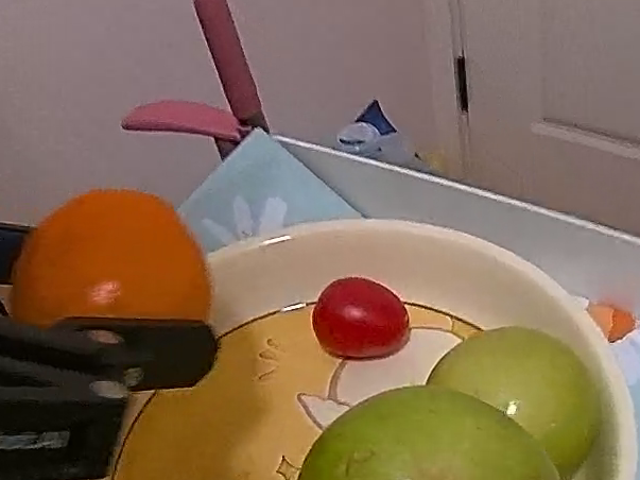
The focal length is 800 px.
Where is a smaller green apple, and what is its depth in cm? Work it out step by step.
Location: (526, 374)
Opposite edges: (464, 340), (596, 435)
Size in pixels = sqrt((596 - 464)^2 + (435 - 340)^2) = 163 px
Real size: about 4.9 cm
Distance = focal length * real size / size in pixels = 800 * 4.9 / 163 = 24.0 cm
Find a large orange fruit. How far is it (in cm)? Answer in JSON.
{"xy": [120, 254], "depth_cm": 19.9}
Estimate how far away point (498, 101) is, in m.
1.38
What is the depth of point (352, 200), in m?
0.35
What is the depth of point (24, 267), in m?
0.20
